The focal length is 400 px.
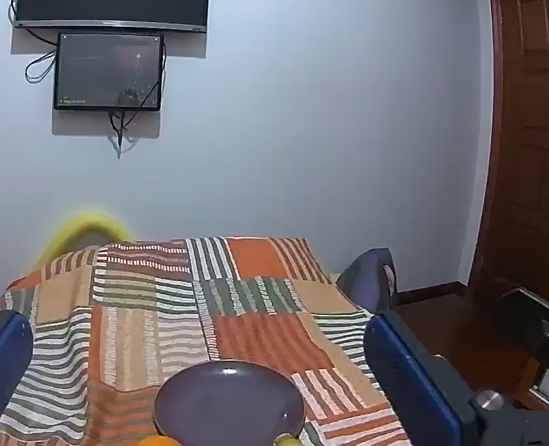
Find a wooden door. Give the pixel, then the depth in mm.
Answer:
(538, 131), 1815 mm

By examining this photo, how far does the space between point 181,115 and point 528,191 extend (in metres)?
1.857

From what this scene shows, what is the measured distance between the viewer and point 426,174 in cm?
207.0

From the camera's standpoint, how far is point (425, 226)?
2.165 metres

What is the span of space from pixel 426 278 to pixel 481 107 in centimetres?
107.7

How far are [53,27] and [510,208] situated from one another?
2.419 meters

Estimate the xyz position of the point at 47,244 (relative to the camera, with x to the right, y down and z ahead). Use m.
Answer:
(-0.882, 0.094, 1.392)

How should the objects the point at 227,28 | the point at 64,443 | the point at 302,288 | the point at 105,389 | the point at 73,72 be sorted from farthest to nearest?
1. the point at 227,28
2. the point at 73,72
3. the point at 302,288
4. the point at 105,389
5. the point at 64,443

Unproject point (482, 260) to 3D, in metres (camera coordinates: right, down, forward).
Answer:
(1.296, 0.241, 2.241)

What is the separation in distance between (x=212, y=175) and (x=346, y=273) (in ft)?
2.492

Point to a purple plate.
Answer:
(229, 409)

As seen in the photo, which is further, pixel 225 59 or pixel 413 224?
pixel 413 224

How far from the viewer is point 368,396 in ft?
1.756

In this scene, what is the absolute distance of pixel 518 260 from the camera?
6.528 ft

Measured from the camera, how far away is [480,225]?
2239mm

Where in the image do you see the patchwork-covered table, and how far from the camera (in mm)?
(147,300), 702 mm

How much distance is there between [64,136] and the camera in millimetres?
1325

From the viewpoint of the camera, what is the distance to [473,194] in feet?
7.481

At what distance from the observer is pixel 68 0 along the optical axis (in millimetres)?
1139

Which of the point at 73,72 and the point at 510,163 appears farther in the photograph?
the point at 510,163
